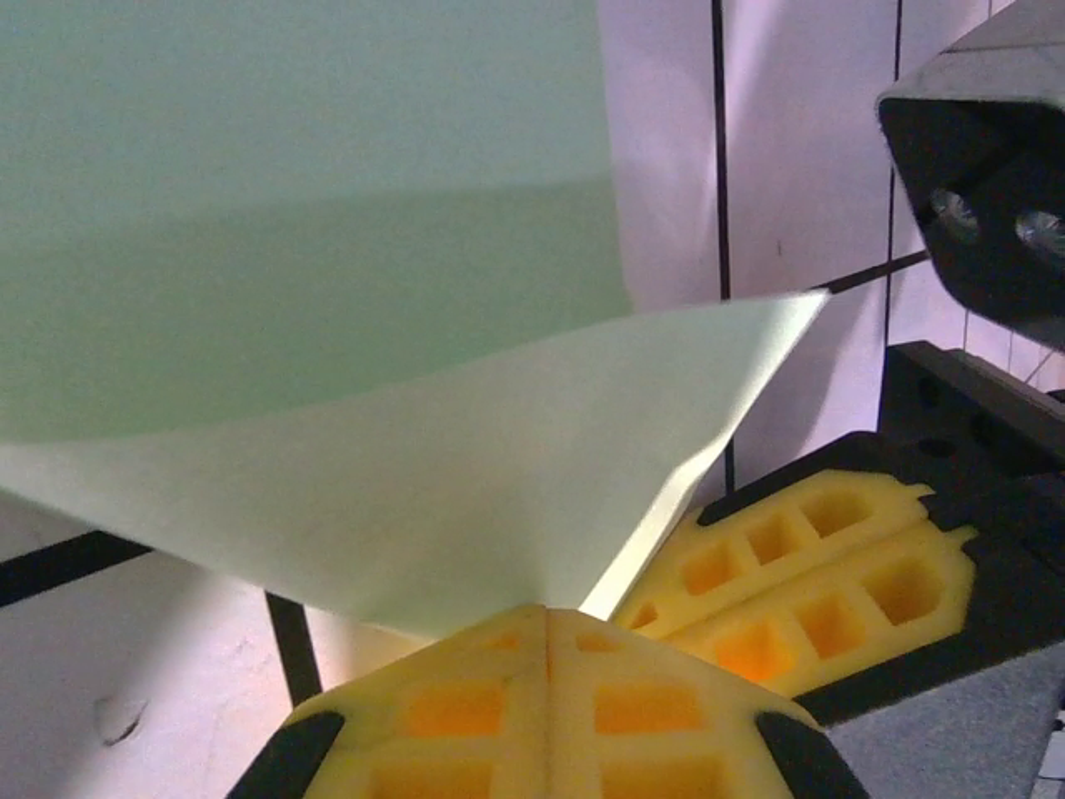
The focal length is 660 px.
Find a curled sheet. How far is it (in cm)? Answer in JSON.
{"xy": [420, 506], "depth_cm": 7.7}
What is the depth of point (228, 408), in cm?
6.8
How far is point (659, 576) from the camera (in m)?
0.120
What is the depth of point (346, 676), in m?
0.083
